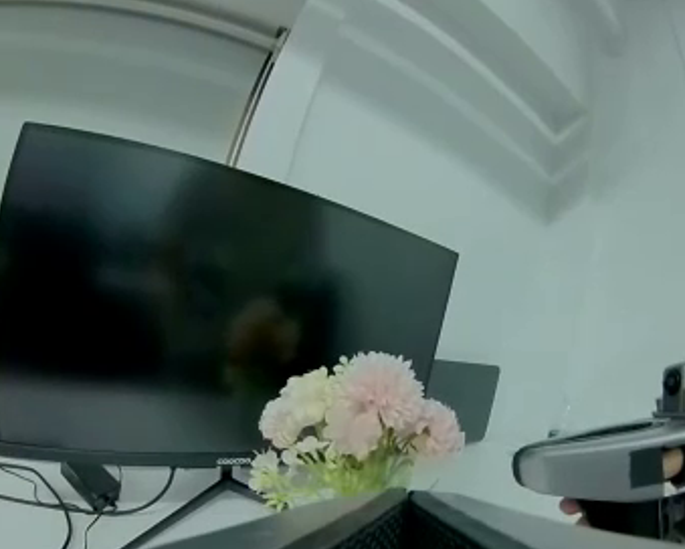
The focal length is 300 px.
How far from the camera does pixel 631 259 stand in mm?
735

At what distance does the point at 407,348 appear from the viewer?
0.466m

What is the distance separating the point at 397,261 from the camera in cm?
45.3

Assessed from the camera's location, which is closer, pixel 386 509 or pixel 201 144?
pixel 386 509

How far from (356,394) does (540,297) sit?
1.040m

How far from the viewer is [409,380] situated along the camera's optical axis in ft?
0.624

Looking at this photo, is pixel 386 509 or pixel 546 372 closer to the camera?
pixel 386 509

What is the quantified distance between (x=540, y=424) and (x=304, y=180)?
41.91 inches

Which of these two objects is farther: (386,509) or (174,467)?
(174,467)

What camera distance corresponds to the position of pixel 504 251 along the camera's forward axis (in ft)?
2.887

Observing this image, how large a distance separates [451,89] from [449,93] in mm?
19

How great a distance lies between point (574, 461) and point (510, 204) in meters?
0.967

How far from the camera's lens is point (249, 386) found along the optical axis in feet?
1.202

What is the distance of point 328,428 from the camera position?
185mm

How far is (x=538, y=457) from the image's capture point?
10.9cm

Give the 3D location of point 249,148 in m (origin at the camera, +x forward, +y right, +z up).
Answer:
(0.578, -0.175, 0.236)

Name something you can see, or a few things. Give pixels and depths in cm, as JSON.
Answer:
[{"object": "flowers", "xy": [348, 428], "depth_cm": 18.0}]

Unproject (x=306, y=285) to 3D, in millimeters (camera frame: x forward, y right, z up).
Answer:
(395, -46, -13)
